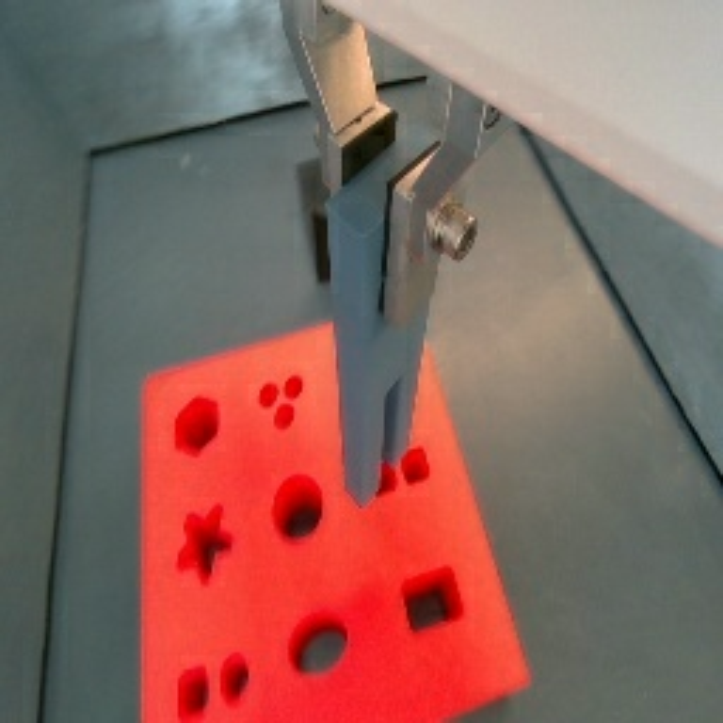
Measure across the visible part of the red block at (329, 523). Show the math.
Actual span ≈ 23.3 cm
Endpoints: (142, 523), (481, 523)
Span in the image = 481 - 142 = 339 px
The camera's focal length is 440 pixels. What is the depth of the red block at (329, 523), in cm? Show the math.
Depth = focal length · actual span / span in the image = 440 · 23.3 / 339 = 30.2 cm
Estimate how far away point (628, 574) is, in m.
0.331
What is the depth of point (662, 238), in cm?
41.1
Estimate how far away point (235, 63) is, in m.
0.552
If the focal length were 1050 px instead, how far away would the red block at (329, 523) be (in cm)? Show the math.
Depth = focal length · actual span / span in the image = 1050 · 23.3 / 339 = 72.2 cm
